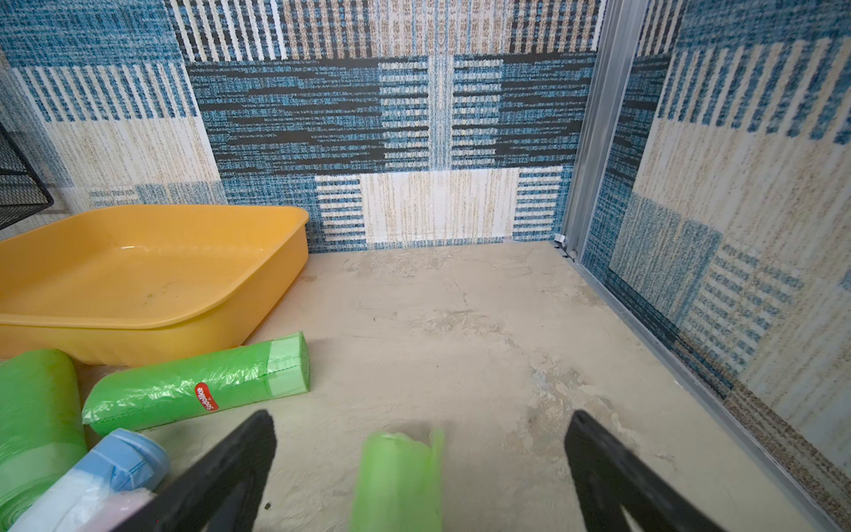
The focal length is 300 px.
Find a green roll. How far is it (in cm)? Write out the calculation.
Pixel: (396, 479)
Edge pixels: (358, 480), (440, 481)
Size in the image = √((440 − 358)² + (481 − 480)²) = 82 px
Real size ≈ 4.8 cm
Depth = focal length × real size ÷ size in the image = 300 × 4.8 ÷ 82 = 17.6 cm
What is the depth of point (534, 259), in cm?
44.9
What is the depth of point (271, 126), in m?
0.435
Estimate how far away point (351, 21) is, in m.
0.382
